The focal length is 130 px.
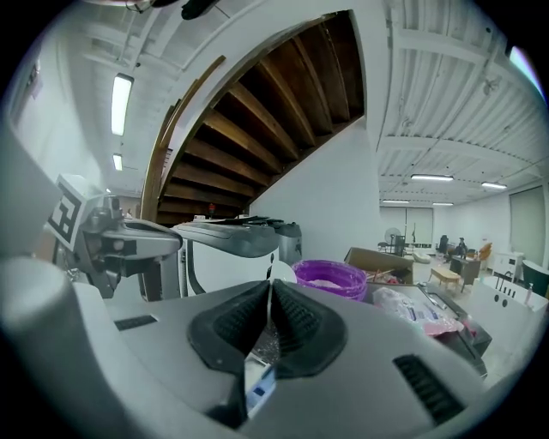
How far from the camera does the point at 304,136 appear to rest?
1.33 meters

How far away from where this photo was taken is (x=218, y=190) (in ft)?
5.26

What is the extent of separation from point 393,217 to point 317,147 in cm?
454.1

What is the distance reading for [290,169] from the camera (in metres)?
1.68

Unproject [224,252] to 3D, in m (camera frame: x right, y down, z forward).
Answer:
(-0.197, 0.137, 0.472)

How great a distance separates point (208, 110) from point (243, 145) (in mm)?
457

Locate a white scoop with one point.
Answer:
(278,270)

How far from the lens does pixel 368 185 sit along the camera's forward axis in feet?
4.34

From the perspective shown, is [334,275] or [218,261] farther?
[218,261]

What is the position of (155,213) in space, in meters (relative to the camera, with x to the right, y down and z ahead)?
(-1.179, -0.041, 1.010)

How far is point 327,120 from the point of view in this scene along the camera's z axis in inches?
46.36

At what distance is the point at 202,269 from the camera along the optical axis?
477mm

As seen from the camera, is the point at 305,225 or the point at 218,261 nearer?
the point at 218,261

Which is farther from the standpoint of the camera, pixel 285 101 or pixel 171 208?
pixel 171 208

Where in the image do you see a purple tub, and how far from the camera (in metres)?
(331,279), 0.321 metres

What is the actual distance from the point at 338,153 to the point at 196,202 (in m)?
1.95

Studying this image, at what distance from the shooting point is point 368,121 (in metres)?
1.16

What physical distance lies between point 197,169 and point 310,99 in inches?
50.43

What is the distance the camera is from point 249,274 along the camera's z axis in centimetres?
49.4
